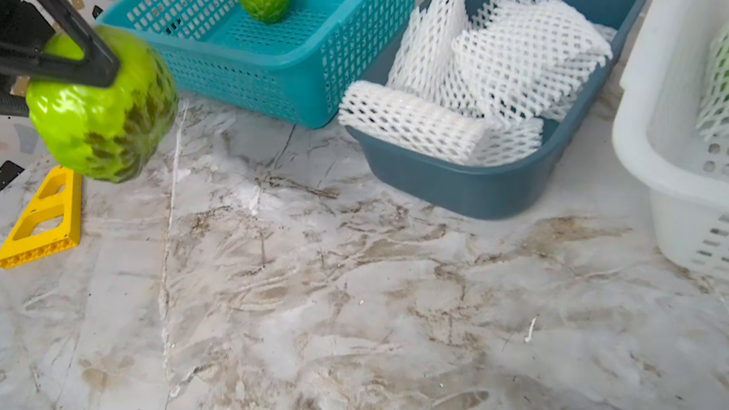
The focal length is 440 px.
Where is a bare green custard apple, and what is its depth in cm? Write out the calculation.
Location: (101, 118)
Edges: (51, 153), (165, 63)
Apparent size = sqrt((165 - 51)**2 + (153 - 63)**2) = 145 px
Actual size ~ 7.1 cm
Depth = focal length * actual size / apparent size = 440 * 7.1 / 145 = 21.5 cm
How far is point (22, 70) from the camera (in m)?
0.193
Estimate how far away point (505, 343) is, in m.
0.273
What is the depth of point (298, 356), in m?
0.312
